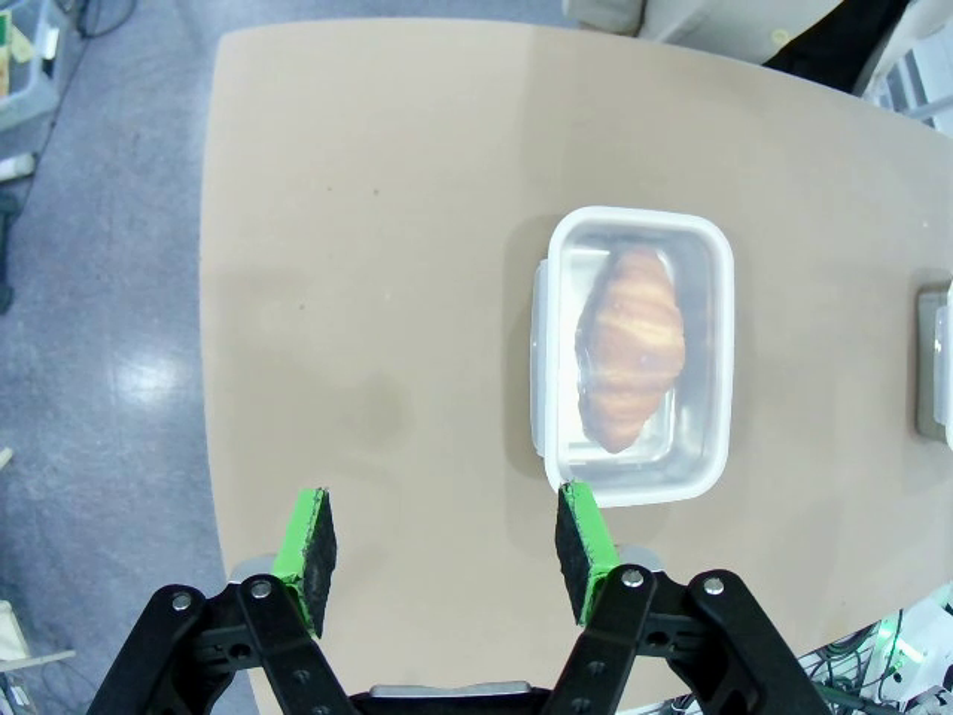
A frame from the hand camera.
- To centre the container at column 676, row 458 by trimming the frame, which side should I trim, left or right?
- left
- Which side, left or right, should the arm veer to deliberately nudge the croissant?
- right
